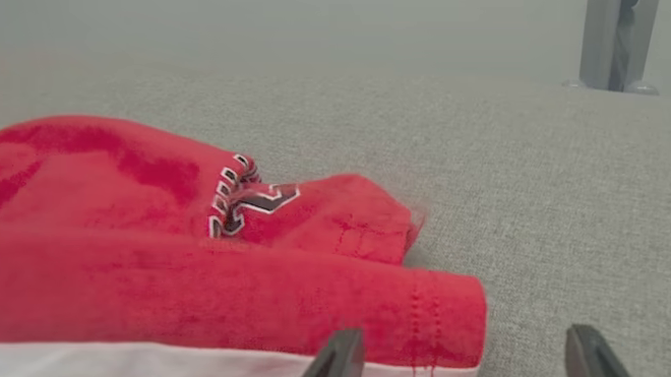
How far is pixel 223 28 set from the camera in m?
0.736

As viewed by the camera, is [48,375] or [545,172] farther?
[545,172]

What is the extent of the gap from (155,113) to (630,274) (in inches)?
10.75

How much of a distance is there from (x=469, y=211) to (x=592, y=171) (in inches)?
2.53

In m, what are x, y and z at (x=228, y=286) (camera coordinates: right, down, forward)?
(-0.024, 0.022, 0.121)

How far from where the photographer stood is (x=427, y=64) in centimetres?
62.7

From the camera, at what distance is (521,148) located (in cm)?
23.6

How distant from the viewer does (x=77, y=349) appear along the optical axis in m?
0.115

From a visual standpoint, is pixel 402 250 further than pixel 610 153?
No

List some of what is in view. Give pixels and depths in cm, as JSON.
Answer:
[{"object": "garment", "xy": [63, 349], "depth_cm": 11.5}]

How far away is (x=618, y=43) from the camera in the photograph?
1.706ft

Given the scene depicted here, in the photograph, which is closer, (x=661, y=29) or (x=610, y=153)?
(x=610, y=153)

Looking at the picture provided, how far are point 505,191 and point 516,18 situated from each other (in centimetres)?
41.0

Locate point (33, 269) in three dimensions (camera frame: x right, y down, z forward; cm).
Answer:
(-6.2, 1.8, 12.0)

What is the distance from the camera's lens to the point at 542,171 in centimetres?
21.8

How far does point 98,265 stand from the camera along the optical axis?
122mm

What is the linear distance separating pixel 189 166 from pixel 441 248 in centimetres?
9.1

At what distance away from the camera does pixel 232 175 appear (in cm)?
18.1
